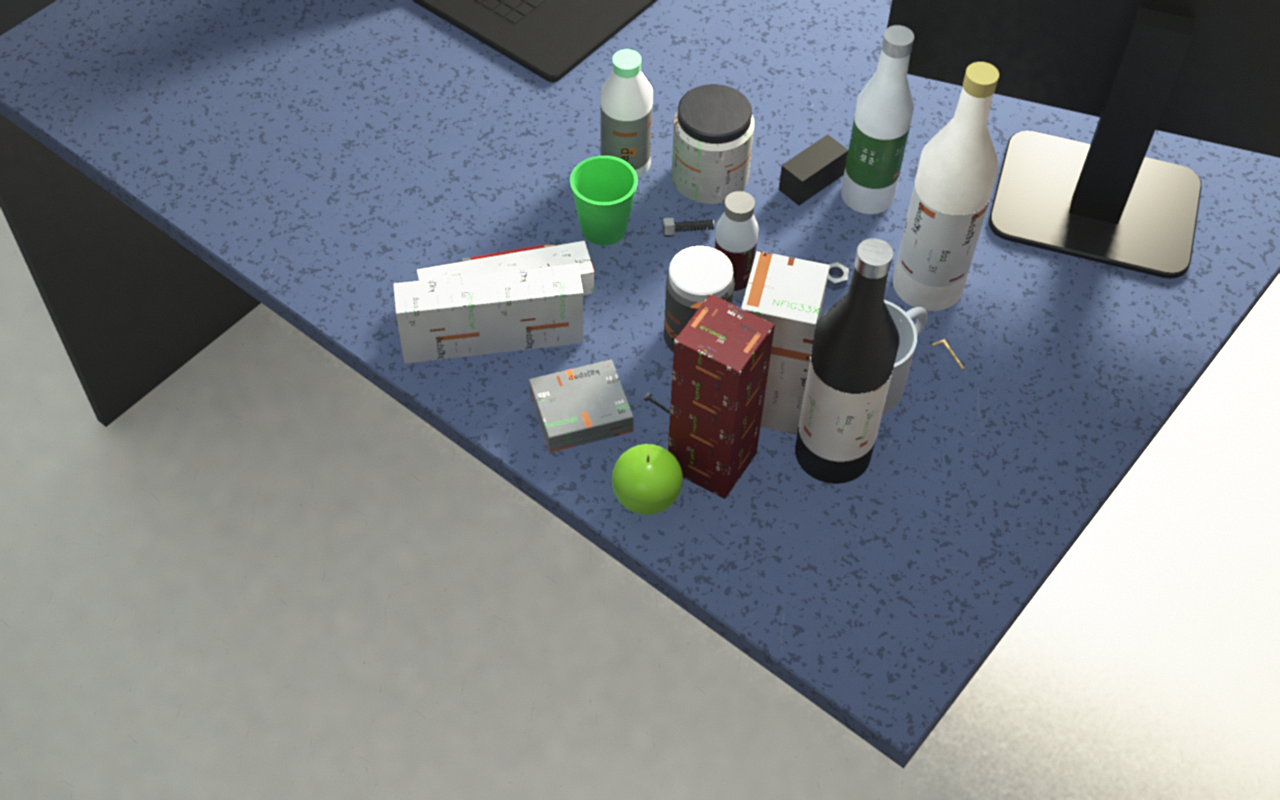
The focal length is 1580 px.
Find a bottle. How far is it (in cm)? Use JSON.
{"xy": [849, 374], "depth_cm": 140.0}
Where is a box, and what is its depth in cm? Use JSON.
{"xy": [489, 313], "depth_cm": 157.6}
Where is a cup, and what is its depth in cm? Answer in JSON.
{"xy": [603, 188], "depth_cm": 172.0}
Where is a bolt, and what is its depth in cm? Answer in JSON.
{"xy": [684, 226], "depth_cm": 172.0}
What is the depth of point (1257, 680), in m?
2.242
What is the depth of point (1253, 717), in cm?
220.9
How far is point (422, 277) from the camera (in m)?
1.641
